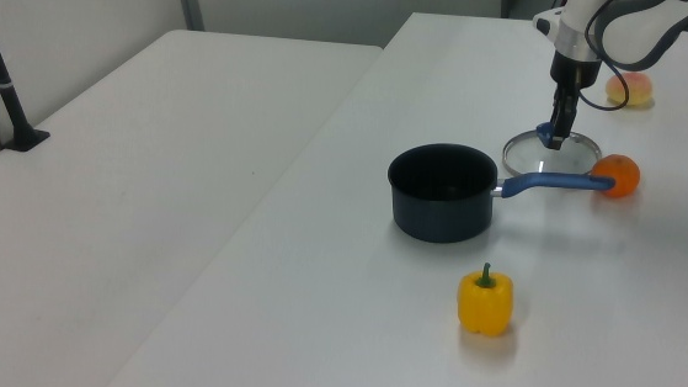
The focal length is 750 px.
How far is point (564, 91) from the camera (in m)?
1.21
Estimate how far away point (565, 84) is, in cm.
119.4
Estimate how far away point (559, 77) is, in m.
1.20
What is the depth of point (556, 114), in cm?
123.8
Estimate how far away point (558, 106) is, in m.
1.23
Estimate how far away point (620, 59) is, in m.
1.02
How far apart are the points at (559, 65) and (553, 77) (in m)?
0.03
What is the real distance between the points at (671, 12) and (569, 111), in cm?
26.0
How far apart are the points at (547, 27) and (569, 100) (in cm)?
12.0
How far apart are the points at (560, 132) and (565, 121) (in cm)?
2.7
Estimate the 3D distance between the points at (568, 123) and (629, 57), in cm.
21.3
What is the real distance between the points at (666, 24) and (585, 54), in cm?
18.4
